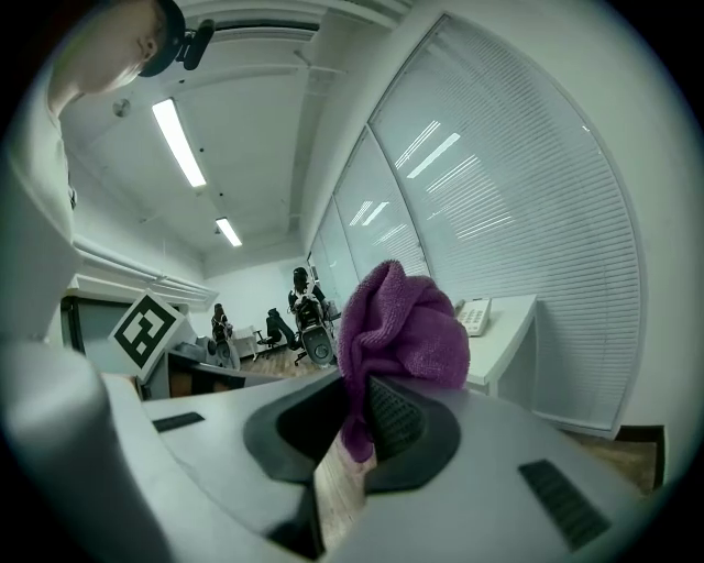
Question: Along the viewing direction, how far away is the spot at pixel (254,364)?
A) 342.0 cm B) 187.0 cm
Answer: A)

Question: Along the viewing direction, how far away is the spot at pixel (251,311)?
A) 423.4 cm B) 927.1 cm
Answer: A)

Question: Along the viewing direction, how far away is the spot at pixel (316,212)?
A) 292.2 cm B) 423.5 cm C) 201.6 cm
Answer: A)

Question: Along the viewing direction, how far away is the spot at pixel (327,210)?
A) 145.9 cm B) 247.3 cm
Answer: B)

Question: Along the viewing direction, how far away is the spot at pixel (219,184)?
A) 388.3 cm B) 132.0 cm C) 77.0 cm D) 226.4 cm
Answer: D)

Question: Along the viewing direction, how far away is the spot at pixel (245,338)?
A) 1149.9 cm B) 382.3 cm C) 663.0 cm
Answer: B)

